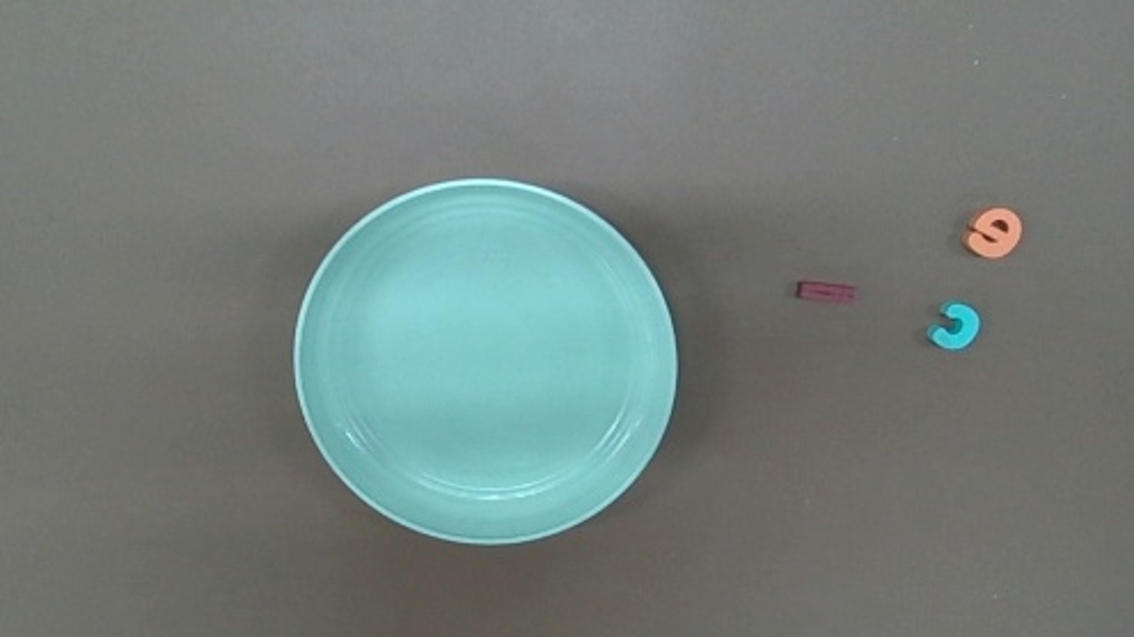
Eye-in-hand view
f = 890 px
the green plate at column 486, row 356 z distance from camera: 0.477 metres
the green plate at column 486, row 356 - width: 0.195 metres
